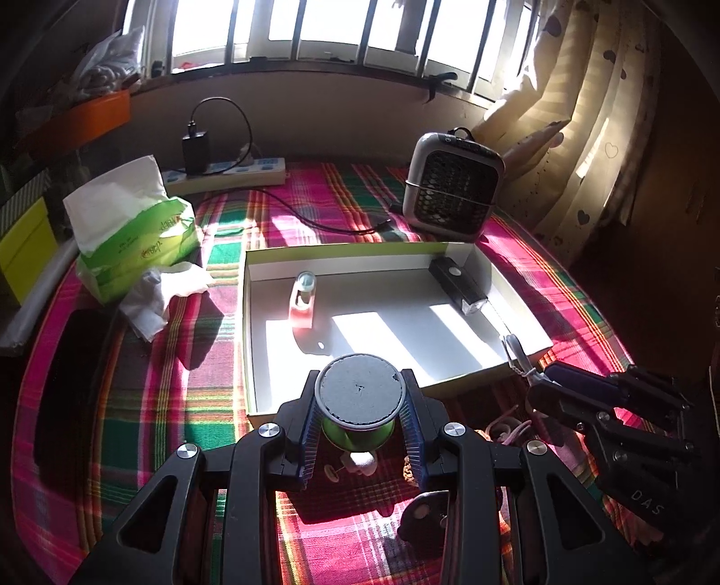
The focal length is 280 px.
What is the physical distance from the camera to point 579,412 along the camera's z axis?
0.10 metres

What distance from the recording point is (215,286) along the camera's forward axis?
233 millimetres

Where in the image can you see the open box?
(251, 342)

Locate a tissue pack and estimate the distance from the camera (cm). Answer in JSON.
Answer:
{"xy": [130, 242], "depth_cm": 20.4}

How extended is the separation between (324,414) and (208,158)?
46.2 centimetres

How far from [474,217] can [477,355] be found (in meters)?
0.19

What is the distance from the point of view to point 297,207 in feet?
1.16

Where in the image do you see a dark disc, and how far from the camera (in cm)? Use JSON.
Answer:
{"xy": [425, 517], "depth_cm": 11.8}

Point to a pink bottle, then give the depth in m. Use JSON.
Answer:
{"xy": [303, 301], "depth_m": 0.211}

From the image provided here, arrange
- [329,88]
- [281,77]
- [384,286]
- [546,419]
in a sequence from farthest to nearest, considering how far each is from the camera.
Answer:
[329,88]
[281,77]
[384,286]
[546,419]

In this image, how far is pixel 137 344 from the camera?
177 millimetres

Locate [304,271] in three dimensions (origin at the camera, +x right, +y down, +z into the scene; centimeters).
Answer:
(-5.1, -3.2, 25.3)

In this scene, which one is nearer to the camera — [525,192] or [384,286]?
[384,286]

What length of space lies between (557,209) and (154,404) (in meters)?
1.02

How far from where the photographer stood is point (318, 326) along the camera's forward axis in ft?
0.72

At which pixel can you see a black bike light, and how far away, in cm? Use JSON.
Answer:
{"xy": [459, 283], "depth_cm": 25.9}

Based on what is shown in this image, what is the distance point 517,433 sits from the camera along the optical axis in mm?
161

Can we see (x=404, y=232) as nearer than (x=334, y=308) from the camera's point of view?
No

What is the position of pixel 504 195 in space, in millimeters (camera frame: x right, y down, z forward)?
(433, -331, 700)

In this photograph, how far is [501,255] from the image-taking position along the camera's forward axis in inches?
14.09

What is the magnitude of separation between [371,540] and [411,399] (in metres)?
0.11

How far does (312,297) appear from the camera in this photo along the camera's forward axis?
0.700 ft
